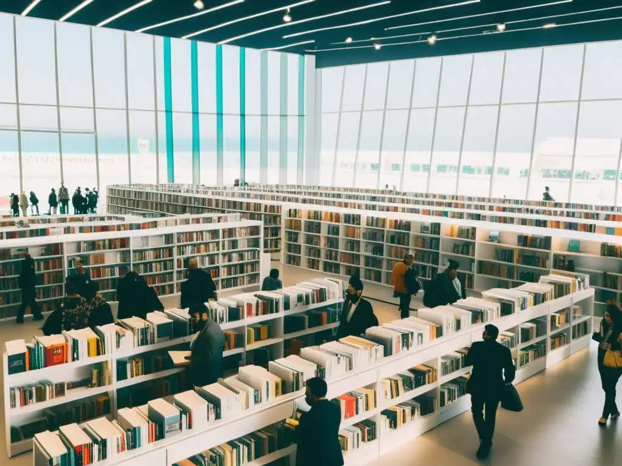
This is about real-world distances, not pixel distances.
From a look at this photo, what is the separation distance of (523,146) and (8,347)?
17520 mm

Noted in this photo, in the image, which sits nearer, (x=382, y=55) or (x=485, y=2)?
(x=485, y=2)

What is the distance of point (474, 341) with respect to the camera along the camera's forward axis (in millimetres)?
5980

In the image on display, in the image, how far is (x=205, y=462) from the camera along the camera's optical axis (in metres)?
4.00

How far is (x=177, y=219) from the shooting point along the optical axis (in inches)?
444

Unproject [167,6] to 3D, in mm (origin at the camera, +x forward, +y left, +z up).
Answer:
(15203, 4020, 6376)

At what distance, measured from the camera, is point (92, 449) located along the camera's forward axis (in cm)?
348

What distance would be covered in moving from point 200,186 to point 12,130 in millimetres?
6742

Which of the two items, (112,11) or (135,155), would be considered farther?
(135,155)

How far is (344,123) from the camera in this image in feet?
79.0

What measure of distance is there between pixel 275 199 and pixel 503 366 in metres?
11.6

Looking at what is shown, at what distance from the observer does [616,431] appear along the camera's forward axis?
5465 mm

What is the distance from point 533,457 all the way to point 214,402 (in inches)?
119

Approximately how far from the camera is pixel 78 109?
65.7 feet

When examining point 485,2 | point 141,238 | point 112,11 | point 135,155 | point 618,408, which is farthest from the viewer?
point 135,155

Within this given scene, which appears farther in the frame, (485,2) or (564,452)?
(485,2)

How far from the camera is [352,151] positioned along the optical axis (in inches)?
942

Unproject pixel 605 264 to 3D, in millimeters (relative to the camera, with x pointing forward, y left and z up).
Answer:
(8852, -4826, -522)

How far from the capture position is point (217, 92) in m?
23.4

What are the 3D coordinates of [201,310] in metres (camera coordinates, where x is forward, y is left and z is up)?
(5.08, 1.02, -0.73)

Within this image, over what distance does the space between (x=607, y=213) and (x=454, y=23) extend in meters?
7.38

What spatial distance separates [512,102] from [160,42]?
537 inches

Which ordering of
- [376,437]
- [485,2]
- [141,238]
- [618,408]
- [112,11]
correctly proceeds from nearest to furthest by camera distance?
[376,437] → [618,408] → [141,238] → [485,2] → [112,11]
